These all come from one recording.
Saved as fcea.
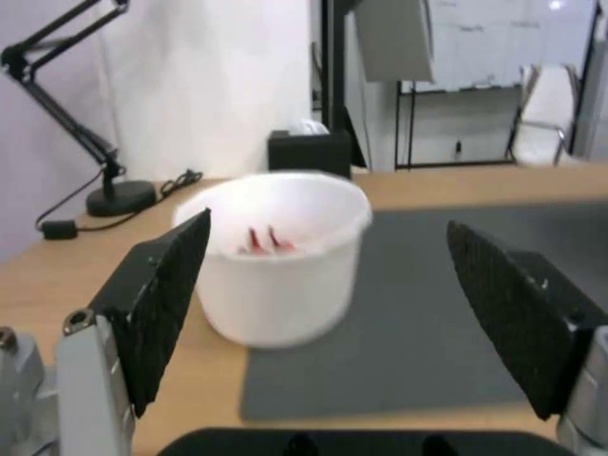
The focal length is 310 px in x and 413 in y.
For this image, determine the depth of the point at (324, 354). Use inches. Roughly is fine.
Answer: approx. 12 inches
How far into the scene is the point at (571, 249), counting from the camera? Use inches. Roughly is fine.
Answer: approx. 18 inches
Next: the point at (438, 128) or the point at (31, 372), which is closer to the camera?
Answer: the point at (31, 372)
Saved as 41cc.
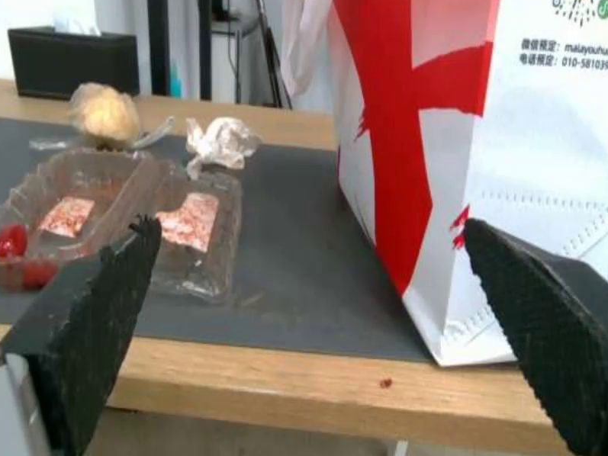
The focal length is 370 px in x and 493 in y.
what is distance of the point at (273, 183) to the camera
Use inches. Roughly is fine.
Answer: approx. 20 inches
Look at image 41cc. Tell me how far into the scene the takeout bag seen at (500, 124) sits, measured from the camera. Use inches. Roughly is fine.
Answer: approx. 9 inches
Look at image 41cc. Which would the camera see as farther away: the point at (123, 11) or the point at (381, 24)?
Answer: the point at (123, 11)
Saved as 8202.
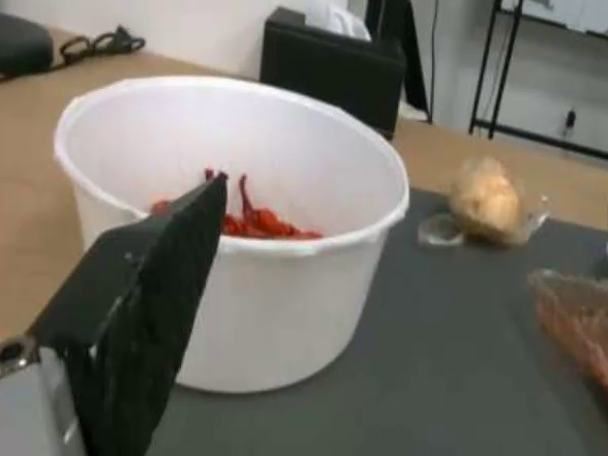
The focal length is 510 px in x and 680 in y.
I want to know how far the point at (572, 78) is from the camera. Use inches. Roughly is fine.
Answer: approx. 116 inches
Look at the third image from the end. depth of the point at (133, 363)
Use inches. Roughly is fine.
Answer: approx. 3 inches
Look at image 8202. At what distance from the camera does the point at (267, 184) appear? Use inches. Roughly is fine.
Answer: approx. 18 inches
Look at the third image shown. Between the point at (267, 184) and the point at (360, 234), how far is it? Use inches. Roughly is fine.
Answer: approx. 8 inches
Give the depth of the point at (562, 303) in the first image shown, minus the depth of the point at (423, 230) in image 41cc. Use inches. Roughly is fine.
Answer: -7 inches
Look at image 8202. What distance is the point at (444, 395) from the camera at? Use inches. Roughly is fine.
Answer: approx. 13 inches
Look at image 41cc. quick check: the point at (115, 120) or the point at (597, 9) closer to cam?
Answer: the point at (597, 9)
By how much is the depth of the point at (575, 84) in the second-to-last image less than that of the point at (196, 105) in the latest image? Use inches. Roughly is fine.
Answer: 9 inches
